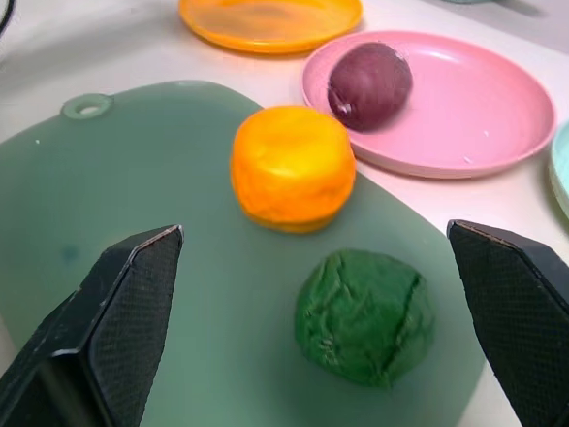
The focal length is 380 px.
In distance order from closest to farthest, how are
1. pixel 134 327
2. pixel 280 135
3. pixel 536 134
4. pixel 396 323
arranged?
1. pixel 134 327
2. pixel 396 323
3. pixel 280 135
4. pixel 536 134

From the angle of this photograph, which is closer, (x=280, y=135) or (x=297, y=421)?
(x=297, y=421)

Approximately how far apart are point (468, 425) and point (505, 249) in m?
0.115

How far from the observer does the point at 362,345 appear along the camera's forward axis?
5.97 inches

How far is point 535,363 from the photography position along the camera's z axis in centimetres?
6.8

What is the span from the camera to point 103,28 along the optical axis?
402mm

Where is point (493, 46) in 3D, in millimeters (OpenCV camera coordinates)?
(223, -178, 405)

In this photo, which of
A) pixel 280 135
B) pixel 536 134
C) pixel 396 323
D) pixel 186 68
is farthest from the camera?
pixel 186 68

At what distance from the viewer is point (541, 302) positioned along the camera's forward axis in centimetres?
6.7

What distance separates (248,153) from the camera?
0.629 feet

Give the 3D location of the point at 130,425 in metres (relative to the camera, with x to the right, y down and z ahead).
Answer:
(-0.028, 0.038, 0.068)

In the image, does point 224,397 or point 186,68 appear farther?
point 186,68

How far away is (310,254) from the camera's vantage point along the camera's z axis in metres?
0.213

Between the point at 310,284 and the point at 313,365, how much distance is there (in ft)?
0.128

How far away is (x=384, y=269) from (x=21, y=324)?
17.6 centimetres

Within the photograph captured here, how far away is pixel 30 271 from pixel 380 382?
0.611 feet

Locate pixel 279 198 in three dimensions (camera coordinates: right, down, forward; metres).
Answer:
(-0.002, -0.008, 0.192)

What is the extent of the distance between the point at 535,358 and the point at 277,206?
5.46 inches

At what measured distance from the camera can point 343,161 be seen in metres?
0.204

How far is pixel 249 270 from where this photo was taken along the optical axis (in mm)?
205

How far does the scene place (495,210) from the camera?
0.242 metres

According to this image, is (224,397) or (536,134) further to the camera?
(536,134)

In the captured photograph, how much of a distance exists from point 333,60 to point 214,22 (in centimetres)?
15.1
